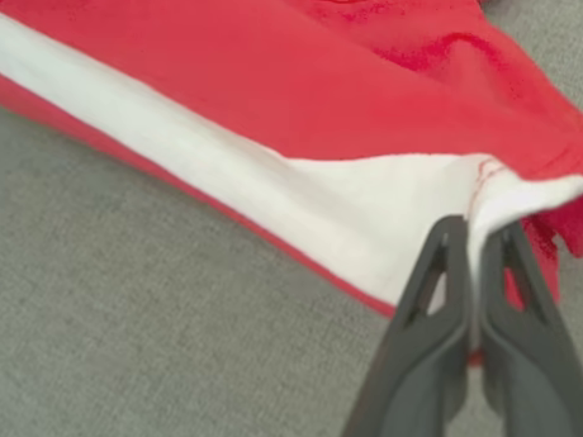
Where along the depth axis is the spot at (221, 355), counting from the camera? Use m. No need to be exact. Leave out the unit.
0.25
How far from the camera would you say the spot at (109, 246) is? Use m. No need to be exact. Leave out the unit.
0.29
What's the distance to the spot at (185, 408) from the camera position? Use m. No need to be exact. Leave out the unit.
0.25
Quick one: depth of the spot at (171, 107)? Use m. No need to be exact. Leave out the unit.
0.19
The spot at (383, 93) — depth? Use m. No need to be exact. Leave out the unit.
0.18
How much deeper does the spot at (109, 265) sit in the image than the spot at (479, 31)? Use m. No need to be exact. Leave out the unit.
0.07
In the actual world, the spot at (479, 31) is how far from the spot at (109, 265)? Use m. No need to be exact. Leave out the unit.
0.18
